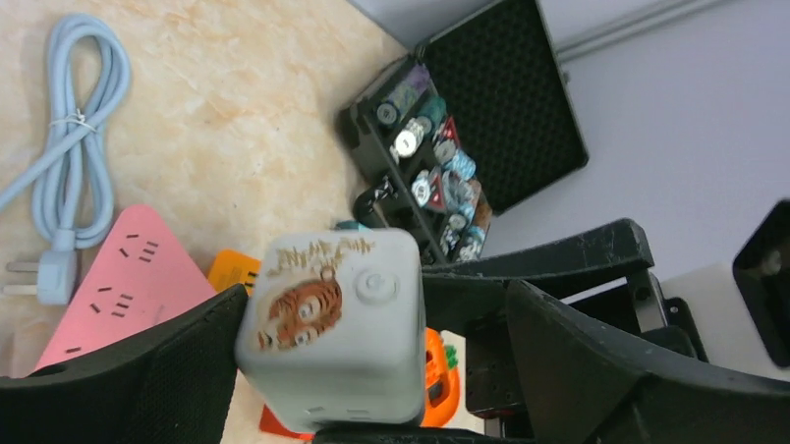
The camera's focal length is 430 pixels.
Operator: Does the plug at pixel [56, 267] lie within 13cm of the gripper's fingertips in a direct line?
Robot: no
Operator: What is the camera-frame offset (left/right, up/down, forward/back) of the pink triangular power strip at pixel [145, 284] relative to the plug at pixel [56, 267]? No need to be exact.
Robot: right: 4cm, down: 1cm, forward: 4cm
